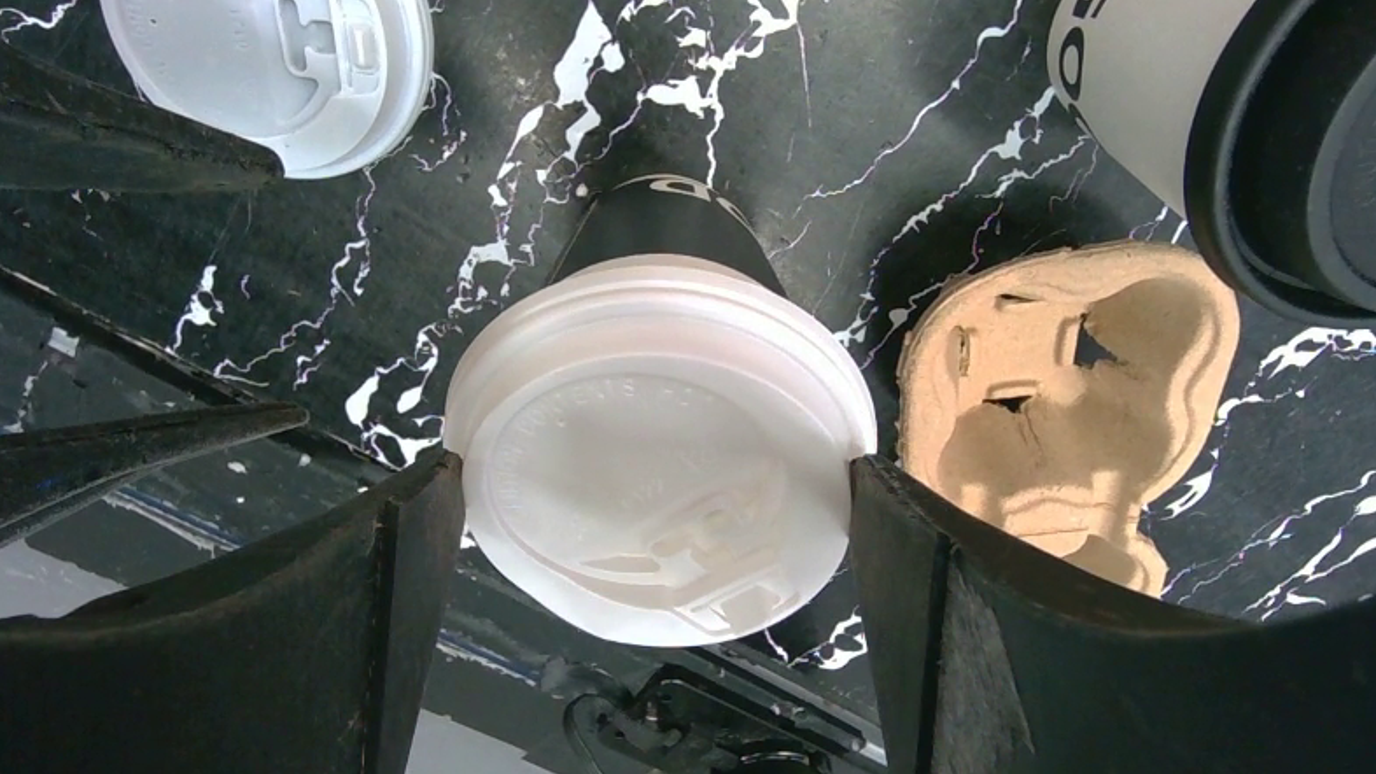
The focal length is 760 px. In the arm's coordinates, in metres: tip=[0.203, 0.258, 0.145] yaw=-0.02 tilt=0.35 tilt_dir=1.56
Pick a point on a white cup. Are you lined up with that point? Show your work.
White cup: pixel (1159, 91)
Going straight down, the gripper lands at: (654, 468)
Offset right in the picture ≈ 0.108 m
Offset up in the picture ≈ 0.063 m
Picture right, in the arm's axes = (cos(yaw), sin(yaw)) = (cos(-0.02), sin(-0.02)) = (1.000, -0.020)
Picture up, in the arm's axes = (-sin(yaw), cos(yaw)) = (0.020, 1.000)
Move = offset right × picture right + offset up × picture up = 0.108 × (1.000, -0.020) + 0.063 × (0.020, 1.000) = (0.109, 0.061) m
New position = tip + move = (0.203, 0.258) + (0.109, 0.061) = (0.312, 0.319) m
Distance to move = √(0.109² + 0.061²) = 0.125 m
Lined up (within 0.02 m)? 0.125 ≥ 0.02, so no
